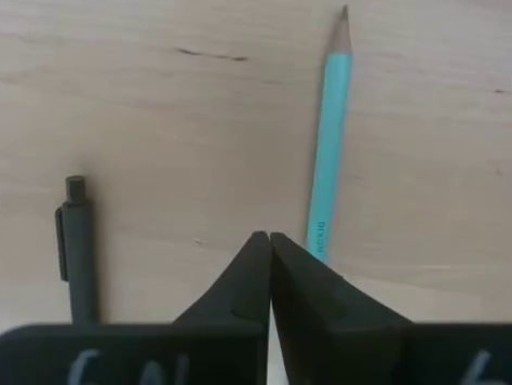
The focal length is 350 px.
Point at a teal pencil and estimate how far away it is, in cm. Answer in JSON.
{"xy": [331, 136], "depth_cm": 11.6}
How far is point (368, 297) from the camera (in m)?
0.07
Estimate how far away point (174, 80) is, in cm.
11.4
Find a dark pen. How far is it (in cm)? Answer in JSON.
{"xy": [78, 250], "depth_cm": 12.9}
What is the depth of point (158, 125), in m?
0.12
